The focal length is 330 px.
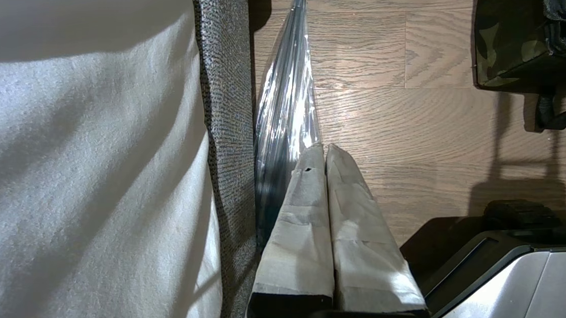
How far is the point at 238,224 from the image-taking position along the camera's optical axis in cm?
37.3

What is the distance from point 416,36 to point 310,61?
19.0cm

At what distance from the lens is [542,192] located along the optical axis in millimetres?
586

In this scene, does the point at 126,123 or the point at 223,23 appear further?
the point at 223,23

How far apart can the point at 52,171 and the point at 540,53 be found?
1.759ft

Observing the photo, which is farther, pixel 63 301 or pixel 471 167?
pixel 471 167

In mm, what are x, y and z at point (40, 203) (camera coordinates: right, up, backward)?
(-89, -17, -122)

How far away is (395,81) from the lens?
23.01 inches

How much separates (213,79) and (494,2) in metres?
0.47

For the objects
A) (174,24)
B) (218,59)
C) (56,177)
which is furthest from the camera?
(218,59)

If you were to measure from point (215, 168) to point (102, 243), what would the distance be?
149 millimetres

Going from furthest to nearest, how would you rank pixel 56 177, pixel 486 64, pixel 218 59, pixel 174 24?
pixel 486 64
pixel 218 59
pixel 174 24
pixel 56 177

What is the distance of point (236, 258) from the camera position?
35.3 cm

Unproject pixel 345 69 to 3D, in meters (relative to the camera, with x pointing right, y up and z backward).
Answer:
(0.112, 0.160, -0.590)

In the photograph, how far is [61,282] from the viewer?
0.427 ft

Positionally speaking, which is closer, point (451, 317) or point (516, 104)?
point (451, 317)

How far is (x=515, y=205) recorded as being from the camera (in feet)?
1.76

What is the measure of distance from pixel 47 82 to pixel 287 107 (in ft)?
1.50

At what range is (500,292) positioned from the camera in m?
0.39

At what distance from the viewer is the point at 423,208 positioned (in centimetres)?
61.1

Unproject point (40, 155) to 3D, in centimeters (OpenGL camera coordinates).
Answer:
(-8.9, 0.1, -12.2)

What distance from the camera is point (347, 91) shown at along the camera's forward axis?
59.5cm

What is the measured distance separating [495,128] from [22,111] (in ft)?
2.17
